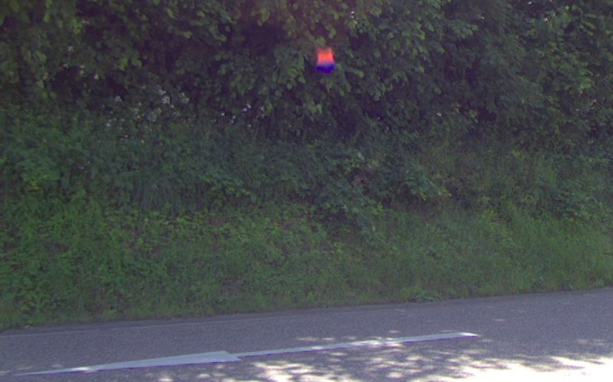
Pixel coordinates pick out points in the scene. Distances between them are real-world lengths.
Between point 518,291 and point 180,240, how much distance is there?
491cm

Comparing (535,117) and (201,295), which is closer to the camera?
(201,295)

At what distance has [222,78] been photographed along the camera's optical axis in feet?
47.3

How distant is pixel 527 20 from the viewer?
1721 centimetres

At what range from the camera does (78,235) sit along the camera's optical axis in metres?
10.8

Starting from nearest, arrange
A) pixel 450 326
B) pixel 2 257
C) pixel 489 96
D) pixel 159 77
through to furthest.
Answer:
pixel 450 326, pixel 2 257, pixel 159 77, pixel 489 96

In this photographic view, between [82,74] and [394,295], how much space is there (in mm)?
6117

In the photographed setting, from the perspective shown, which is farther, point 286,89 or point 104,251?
point 286,89

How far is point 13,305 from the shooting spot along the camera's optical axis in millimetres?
9106

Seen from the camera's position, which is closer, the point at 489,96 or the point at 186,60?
the point at 186,60

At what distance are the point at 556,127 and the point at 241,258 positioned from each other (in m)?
9.86

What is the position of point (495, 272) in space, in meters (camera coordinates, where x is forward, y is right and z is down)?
(12.85, 3.15, 1.31)

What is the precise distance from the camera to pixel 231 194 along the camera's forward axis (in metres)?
12.7

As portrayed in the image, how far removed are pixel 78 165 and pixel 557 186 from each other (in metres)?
9.74

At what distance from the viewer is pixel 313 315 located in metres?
8.81

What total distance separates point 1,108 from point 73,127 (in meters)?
1.30

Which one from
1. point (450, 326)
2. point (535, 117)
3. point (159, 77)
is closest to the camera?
point (450, 326)

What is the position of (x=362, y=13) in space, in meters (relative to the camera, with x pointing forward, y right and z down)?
(13.65, 0.99, -3.00)

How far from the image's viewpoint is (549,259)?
14265 mm

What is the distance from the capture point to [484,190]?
15335mm

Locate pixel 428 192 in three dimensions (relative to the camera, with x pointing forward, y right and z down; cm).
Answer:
(1478, 234, 3)

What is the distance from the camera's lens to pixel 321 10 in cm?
1323

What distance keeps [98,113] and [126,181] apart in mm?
1430
